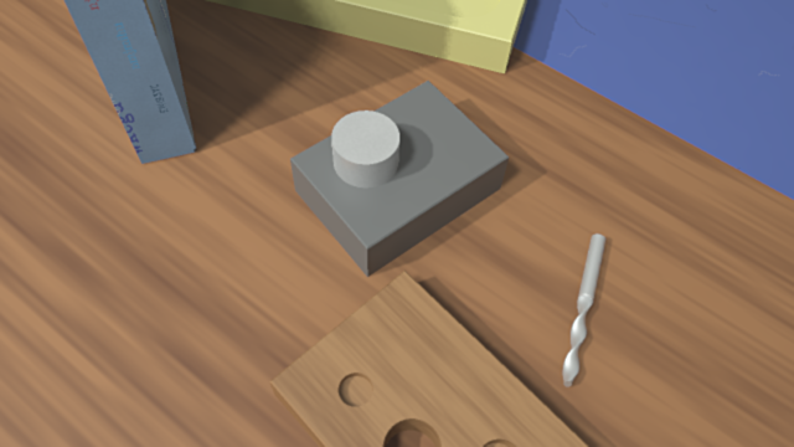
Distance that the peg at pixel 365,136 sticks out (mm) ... 14 millimetres
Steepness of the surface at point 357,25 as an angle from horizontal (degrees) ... 90°
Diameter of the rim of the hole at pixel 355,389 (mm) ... 11 millimetres
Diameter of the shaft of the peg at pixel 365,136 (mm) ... 23 millimetres
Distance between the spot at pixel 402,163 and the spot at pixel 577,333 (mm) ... 83 millimetres
